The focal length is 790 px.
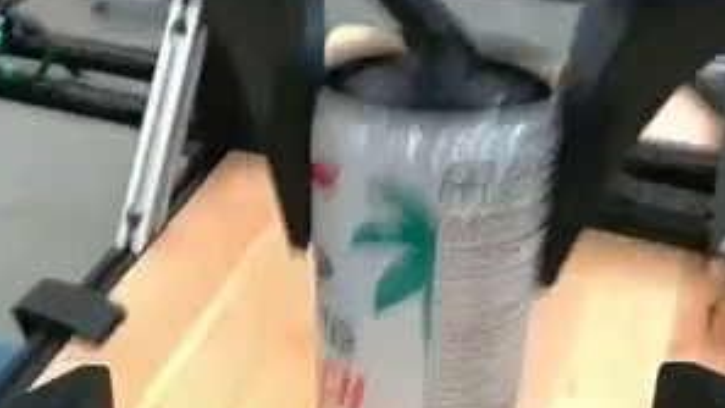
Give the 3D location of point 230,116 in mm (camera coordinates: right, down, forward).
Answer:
(-86, -56, 513)

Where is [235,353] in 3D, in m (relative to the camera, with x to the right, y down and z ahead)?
(-0.065, 0.077, 0.398)

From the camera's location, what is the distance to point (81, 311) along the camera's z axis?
0.412 meters

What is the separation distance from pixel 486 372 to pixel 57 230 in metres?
1.690

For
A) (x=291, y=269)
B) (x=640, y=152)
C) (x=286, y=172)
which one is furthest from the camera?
(x=640, y=152)

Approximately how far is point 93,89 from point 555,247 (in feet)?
1.523

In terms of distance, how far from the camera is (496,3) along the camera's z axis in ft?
8.234

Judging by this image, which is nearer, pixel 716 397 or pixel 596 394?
pixel 716 397

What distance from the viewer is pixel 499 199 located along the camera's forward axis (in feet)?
0.556

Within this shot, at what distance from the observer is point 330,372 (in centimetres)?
19.9

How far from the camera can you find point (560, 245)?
0.625ft

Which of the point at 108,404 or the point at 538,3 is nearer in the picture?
the point at 108,404

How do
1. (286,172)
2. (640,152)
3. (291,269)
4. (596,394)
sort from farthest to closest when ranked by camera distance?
(640,152), (291,269), (596,394), (286,172)

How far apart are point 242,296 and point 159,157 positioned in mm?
103

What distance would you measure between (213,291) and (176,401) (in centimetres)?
7.5

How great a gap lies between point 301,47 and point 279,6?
1.3cm

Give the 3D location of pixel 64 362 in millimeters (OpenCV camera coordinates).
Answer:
(-155, 82, 396)

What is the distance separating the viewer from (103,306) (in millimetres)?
415

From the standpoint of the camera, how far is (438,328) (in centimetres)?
18.1

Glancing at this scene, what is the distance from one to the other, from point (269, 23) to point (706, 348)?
1.033ft

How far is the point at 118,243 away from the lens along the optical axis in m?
0.463

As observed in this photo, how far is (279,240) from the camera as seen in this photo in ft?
1.524

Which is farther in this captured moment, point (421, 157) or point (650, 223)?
point (650, 223)
